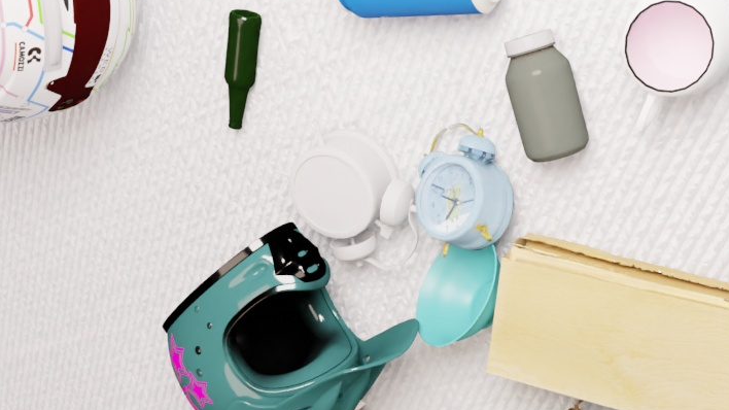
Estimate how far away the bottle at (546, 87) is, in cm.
83.7
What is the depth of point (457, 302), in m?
0.92
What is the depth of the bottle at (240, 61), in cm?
98.0
